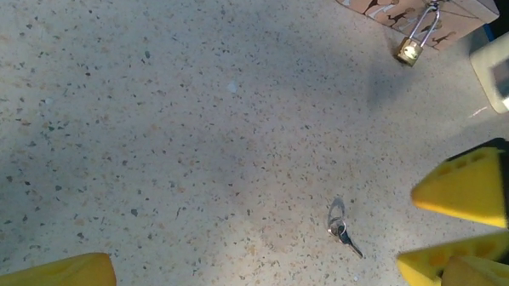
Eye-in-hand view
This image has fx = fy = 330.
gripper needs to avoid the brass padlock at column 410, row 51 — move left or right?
left
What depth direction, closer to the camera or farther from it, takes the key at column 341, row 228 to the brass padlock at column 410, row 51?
farther
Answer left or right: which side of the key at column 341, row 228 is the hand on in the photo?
left
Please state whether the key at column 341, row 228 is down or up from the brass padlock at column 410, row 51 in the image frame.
down
